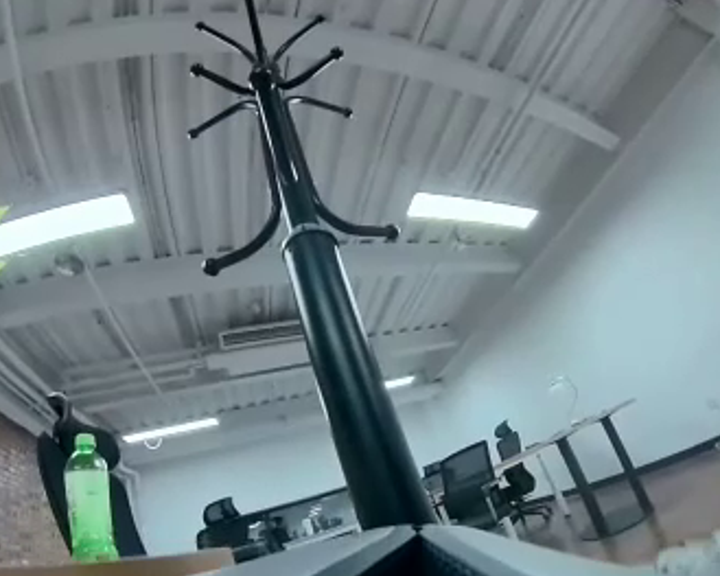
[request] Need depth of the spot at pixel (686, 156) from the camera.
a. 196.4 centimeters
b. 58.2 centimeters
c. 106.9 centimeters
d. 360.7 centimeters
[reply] a
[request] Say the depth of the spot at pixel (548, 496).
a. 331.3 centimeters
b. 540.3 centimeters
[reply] a
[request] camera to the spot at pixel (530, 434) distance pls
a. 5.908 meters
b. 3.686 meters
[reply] b
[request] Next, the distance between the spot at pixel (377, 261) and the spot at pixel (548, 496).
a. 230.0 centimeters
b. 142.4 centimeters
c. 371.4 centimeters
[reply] c
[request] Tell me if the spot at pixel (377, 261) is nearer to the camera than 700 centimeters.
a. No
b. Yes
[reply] b
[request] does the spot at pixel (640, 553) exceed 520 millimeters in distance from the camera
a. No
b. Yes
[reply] b
